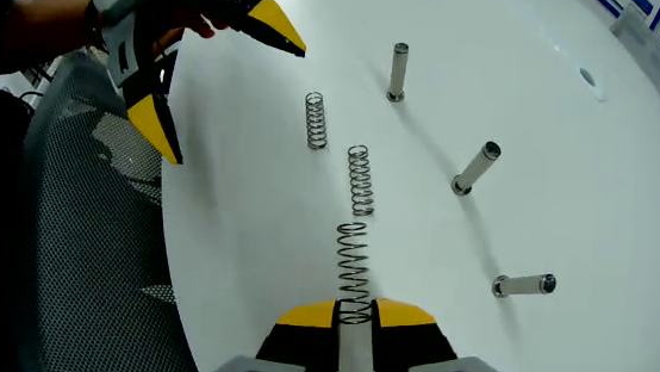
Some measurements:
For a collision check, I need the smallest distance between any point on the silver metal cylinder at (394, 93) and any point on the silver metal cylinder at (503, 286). roughly 16.6 cm
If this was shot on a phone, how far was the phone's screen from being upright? roughly 67°
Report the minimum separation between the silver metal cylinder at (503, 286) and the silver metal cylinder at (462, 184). roughly 6.7 cm
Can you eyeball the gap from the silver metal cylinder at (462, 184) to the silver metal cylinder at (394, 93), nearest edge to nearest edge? roughly 8.6 cm
